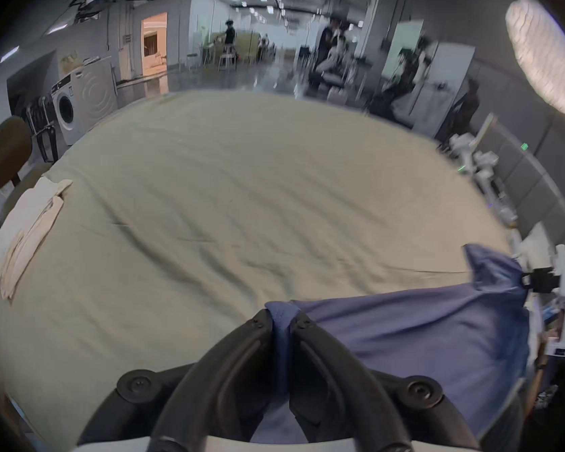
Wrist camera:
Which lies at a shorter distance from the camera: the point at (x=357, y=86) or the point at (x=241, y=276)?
It looks like the point at (x=241, y=276) is nearer.
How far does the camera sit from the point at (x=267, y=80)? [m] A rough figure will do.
Estimated at 3.30 metres.
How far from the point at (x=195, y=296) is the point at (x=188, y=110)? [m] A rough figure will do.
The distance is about 0.58 metres.
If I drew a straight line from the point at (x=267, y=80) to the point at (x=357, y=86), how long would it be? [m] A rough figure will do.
Roughly 1.87 metres.
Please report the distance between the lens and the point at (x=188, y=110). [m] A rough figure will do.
Its depth is about 0.49 metres.
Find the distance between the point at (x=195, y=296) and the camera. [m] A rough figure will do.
That's 0.18 metres.
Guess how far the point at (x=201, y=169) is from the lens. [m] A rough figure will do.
It's 0.30 metres away.
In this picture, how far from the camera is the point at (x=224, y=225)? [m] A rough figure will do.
It's roughly 0.24 metres from the lens.
